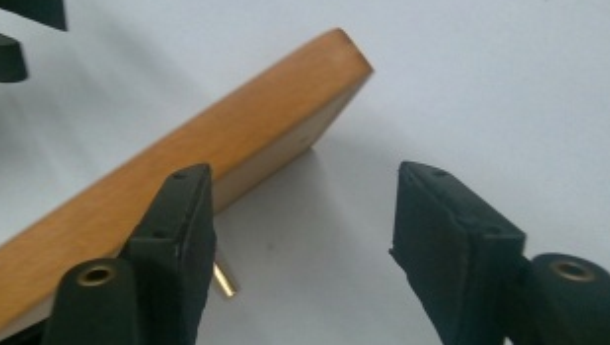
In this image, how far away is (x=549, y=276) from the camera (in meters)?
0.07

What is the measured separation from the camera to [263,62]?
0.30m

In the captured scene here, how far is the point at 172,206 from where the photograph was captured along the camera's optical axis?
0.08 m

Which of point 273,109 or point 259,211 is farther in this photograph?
point 259,211

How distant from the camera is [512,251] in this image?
0.07m

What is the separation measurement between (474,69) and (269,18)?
0.15 m

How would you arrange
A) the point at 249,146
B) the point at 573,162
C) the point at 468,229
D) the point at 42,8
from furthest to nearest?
the point at 573,162
the point at 42,8
the point at 249,146
the point at 468,229

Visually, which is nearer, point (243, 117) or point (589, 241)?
point (243, 117)

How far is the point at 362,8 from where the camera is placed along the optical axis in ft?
1.01

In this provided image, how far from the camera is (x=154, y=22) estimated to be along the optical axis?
0.33m

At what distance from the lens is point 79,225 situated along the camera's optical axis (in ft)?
0.39

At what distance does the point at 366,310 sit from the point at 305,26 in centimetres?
19.9

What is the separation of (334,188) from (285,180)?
29 millimetres

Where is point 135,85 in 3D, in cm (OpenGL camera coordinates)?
(-12.3, 6.3, -29.9)

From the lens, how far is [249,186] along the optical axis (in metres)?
0.22

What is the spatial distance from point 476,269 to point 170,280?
0.05m

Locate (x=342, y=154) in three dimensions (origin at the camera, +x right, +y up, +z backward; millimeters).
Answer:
(21, 11, -255)

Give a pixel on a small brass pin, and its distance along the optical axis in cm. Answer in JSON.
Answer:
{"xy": [226, 278], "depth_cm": 22.6}
